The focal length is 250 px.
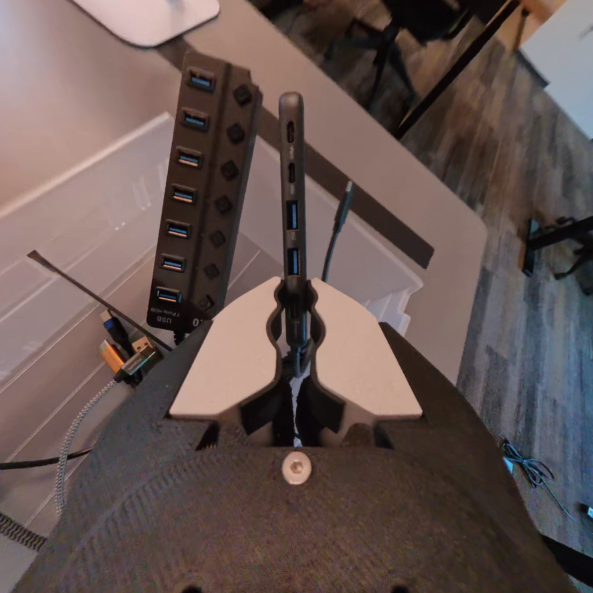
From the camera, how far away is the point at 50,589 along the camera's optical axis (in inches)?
1.51

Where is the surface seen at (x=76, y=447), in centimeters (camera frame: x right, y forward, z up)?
(-15.2, 17.2, -10.4)

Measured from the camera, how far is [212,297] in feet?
0.56

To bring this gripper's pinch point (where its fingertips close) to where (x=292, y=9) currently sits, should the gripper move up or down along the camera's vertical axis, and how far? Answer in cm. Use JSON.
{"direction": "up", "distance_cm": 175.0}

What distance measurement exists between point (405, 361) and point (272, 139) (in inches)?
12.85

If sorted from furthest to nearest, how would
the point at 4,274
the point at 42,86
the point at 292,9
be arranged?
1. the point at 292,9
2. the point at 42,86
3. the point at 4,274

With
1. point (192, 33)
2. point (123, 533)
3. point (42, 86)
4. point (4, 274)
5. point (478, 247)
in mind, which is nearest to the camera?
point (123, 533)

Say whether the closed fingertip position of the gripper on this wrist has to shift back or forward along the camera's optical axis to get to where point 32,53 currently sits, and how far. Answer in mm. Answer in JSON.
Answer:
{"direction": "forward", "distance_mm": 85}

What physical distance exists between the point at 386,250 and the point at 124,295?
21.7 cm

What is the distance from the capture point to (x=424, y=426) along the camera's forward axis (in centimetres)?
6.2

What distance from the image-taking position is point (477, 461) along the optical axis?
5.5 cm

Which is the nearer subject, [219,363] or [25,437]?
[219,363]

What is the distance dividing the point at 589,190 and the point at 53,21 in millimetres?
4214

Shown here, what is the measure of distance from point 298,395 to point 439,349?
0.21 metres

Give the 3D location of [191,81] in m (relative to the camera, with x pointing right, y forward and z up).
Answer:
(-0.062, 0.147, 0.127)

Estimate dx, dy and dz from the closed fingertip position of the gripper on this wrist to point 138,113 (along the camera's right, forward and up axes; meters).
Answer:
(-0.161, 0.109, 0.179)

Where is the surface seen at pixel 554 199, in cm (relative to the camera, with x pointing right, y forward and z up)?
(234.3, 225.9, 88.2)

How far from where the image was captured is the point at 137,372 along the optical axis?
19.0 centimetres

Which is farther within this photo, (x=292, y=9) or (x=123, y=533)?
(x=292, y=9)

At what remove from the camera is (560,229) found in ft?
5.61

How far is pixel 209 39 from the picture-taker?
317mm

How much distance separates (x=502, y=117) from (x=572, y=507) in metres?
2.99

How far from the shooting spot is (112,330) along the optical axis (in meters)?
0.19

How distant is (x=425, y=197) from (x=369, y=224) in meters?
0.14

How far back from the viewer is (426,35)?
122.6 cm

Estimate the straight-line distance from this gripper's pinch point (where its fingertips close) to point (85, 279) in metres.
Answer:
0.15

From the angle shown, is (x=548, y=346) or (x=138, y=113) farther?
(x=548, y=346)
